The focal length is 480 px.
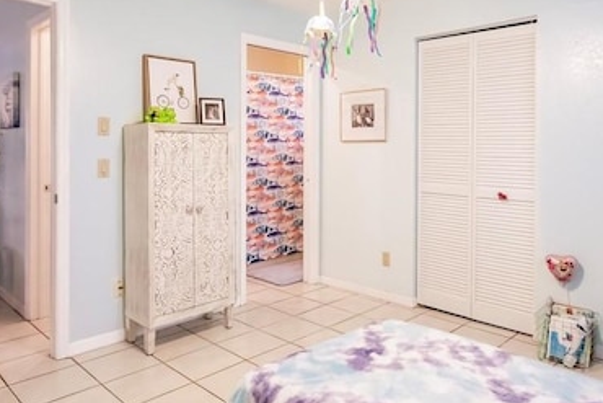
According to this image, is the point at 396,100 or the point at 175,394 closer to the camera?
the point at 175,394

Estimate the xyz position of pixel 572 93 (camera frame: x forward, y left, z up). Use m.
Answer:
(2.82, -1.69, 0.67)

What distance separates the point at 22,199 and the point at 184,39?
5.76 ft

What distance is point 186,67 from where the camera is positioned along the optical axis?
3526mm

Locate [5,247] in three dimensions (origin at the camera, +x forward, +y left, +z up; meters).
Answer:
(4.28, 2.41, -0.35)

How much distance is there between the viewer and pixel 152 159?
309cm

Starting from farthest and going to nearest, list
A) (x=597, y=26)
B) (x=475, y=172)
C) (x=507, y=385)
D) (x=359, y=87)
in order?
(x=359, y=87), (x=475, y=172), (x=597, y=26), (x=507, y=385)

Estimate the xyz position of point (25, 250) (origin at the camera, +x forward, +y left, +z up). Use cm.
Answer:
(388, 204, -34)

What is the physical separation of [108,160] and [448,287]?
8.46 feet

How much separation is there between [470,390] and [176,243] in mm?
2148

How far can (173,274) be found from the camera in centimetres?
327

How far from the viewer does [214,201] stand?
3.42 m

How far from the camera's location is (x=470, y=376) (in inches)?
69.0

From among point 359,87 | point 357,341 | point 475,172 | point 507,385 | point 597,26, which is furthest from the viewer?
point 359,87

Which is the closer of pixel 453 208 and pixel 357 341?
pixel 357 341

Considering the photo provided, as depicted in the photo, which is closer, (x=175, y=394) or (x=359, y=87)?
(x=175, y=394)

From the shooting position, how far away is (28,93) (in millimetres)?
3747

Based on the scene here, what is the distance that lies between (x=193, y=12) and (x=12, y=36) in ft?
5.30

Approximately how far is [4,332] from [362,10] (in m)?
3.29

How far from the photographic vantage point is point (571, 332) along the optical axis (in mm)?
2778

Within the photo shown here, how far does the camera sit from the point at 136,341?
3.38 m

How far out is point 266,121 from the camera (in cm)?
561

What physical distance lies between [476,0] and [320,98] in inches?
66.4
